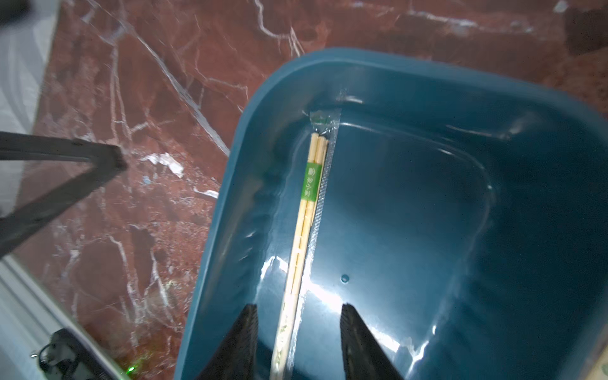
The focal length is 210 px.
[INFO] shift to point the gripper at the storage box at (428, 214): Right 8.9 cm / up 0.9 cm.
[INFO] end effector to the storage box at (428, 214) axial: 6.3 cm.
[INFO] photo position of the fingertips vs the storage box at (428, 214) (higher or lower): Lower.
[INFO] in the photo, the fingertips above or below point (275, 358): Above.
